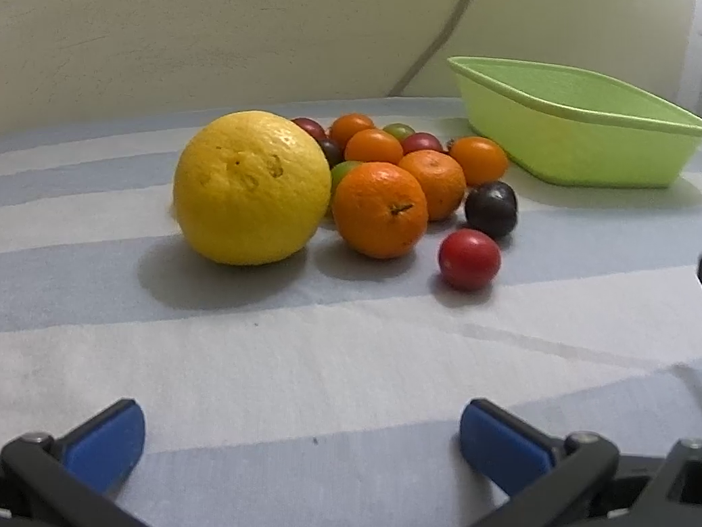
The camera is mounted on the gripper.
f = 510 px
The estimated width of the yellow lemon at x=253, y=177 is 7 centimeters.
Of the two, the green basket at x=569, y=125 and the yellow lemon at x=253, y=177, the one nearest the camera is the yellow lemon.
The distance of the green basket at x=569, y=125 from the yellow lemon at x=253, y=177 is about 20 centimeters.
